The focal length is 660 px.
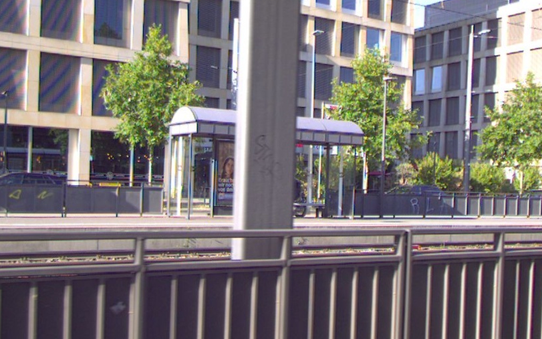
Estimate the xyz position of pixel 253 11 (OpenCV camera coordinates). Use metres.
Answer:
(-0.08, -0.70, 3.06)

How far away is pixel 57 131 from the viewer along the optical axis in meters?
40.3

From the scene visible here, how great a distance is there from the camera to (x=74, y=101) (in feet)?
116

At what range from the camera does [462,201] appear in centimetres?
2507

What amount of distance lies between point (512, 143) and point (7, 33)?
32228 mm

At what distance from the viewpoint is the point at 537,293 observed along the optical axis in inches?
156

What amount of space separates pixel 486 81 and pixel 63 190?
60628 millimetres

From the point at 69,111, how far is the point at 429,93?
170 feet

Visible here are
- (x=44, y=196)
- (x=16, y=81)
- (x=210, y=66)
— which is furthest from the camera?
(x=210, y=66)

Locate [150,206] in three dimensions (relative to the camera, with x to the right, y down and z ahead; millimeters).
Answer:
(-3415, 1007, 18514)

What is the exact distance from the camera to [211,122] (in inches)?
687

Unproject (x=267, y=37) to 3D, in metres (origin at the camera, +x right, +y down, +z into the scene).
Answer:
(-0.02, -0.59, 3.09)

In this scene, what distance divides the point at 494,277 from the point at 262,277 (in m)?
1.51

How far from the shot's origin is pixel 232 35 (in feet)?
9.93

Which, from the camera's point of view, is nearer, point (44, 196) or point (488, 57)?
point (44, 196)

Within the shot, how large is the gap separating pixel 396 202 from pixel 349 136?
176 inches

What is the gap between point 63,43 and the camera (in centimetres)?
3471

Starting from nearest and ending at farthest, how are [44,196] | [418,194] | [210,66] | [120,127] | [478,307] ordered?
[478,307] < [44,196] < [418,194] < [120,127] < [210,66]

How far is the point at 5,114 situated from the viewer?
1308 inches

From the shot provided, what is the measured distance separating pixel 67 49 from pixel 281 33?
34.0 meters

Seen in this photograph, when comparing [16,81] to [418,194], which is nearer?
[418,194]

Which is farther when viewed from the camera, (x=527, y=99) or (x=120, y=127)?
(x=527, y=99)

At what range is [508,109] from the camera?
43801 mm
